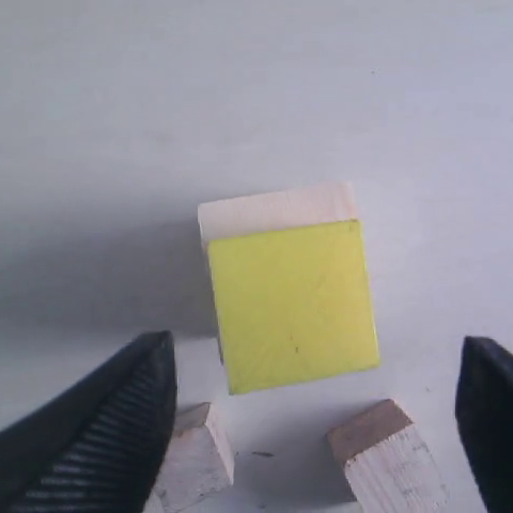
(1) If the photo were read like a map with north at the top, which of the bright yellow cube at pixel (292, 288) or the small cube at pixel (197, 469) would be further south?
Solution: The small cube
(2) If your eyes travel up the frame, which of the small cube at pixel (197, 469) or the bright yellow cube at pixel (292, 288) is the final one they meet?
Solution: The bright yellow cube
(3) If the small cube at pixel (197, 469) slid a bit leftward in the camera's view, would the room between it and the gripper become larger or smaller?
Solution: Larger
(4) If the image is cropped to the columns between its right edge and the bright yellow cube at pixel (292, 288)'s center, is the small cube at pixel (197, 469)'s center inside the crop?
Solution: No
